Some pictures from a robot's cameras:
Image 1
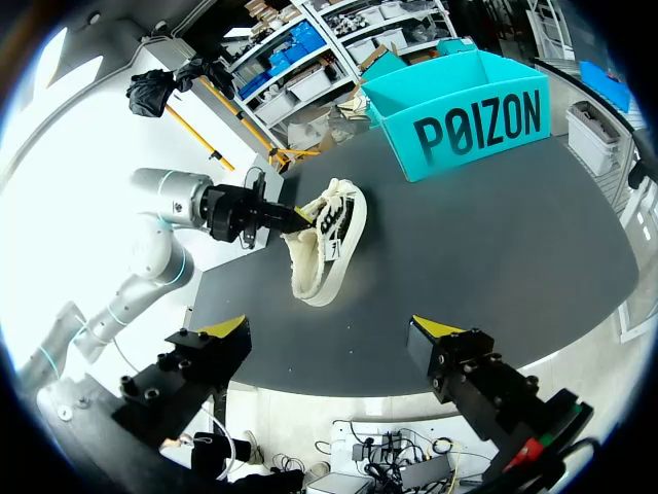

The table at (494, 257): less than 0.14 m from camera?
No
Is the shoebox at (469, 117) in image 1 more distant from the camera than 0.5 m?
No
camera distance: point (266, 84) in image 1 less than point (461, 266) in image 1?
No
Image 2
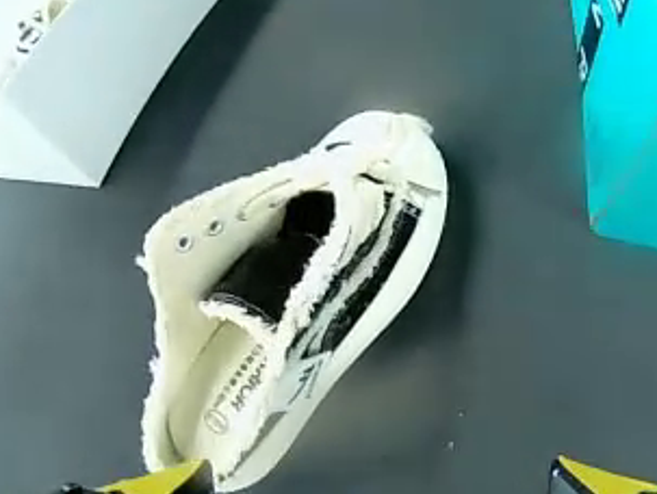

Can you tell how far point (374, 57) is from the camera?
0.372 m
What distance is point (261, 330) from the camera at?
0.210 m
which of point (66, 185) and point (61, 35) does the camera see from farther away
Point (66, 185)
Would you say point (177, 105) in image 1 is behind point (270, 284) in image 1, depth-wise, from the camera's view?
Yes
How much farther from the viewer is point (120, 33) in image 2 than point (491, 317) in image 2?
0.081 m
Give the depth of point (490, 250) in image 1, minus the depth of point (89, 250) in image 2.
-0.090 m
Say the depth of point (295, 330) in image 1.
0.376 m
